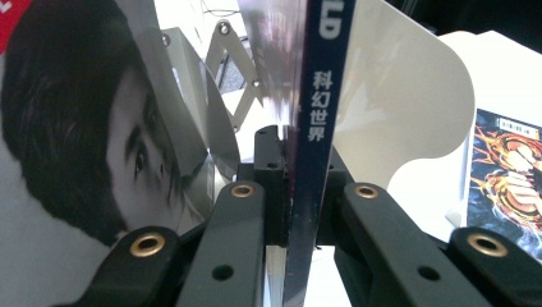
Input: Let me know the depth of the point at column 105, row 223.
Output: 11 cm.
Input: Where along the depth axis is the point at column 540, row 189, counting from the camera?
Output: 27 cm.
Input: How far is the point at column 257, row 216 from me, looking through this camera?
Output: 7 cm.
Input: Please identify which of the point at column 28, row 124 and the point at column 441, row 123 is nearest the camera.
Output: The point at column 28, row 124.
Input: Can you tell how far the point at column 528, row 237 is from the camera?
Output: 24 cm.
Input: Please report the distance between the lens and the point at column 185, row 62.
Output: 22 cm.
Input: How far is the point at column 528, row 237 away from the point at column 28, row 124?
Output: 34 cm.
